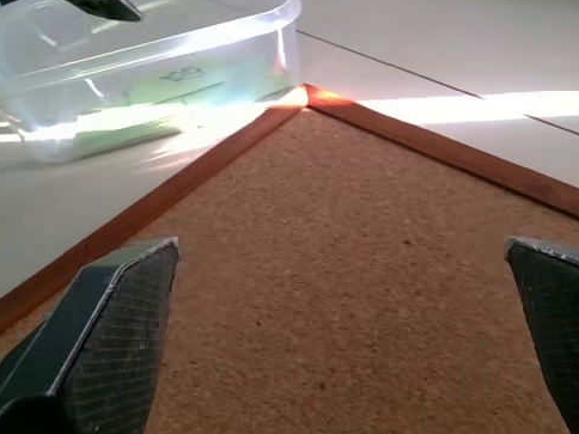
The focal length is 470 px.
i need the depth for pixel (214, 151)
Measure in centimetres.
27.2

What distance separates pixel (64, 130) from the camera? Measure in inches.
11.4

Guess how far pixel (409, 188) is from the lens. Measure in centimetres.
22.7

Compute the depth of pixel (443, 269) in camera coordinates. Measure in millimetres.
189

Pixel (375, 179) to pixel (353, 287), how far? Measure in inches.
2.7

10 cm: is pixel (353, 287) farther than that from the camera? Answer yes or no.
yes

